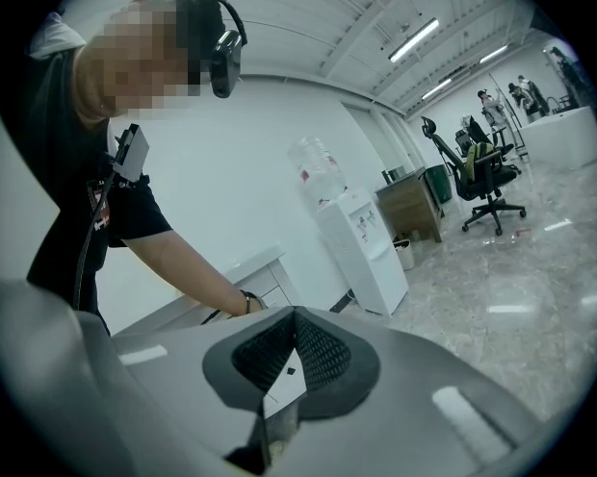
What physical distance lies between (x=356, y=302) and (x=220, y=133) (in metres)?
1.872

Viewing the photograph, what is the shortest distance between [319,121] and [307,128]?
0.978ft

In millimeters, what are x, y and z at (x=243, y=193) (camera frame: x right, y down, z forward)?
(-408, -330, 1008)

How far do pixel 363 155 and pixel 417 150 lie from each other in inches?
139.96

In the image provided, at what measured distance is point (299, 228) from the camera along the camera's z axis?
1159 millimetres

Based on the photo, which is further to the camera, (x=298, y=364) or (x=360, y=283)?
(x=360, y=283)

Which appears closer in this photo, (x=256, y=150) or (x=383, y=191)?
(x=256, y=150)

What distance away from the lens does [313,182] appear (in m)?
0.920

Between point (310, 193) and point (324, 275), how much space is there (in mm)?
669

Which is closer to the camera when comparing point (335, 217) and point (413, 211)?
point (335, 217)

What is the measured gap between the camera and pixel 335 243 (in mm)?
971

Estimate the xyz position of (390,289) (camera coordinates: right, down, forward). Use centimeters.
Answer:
(59.7, 33.7, 83.0)

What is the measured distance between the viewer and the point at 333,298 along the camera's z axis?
1.185 meters

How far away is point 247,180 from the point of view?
103.7 centimetres

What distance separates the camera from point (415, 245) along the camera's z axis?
1.414 meters

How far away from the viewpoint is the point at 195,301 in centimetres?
38.8

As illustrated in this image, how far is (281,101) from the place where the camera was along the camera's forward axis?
4.396ft
